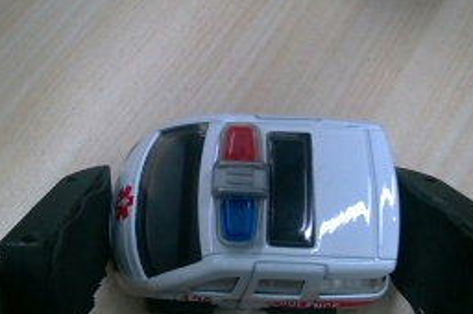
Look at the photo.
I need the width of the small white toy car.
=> 3.8 cm
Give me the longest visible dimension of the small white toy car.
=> 5.6 cm
